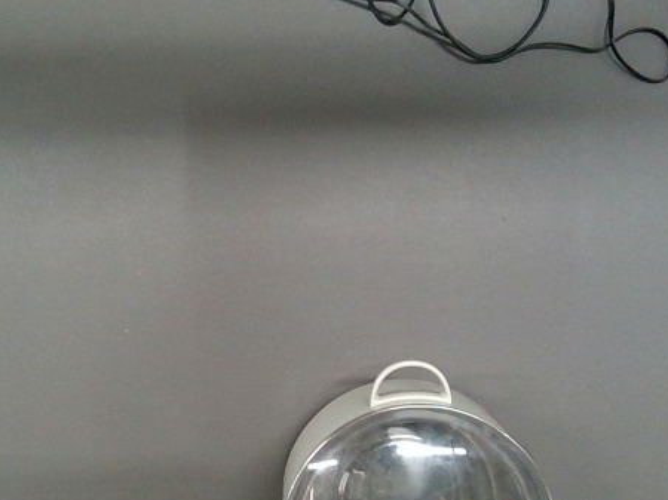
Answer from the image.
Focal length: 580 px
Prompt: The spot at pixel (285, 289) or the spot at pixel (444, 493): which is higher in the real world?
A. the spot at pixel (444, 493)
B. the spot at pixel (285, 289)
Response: A

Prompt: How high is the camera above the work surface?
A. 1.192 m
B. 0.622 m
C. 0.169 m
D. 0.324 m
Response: B

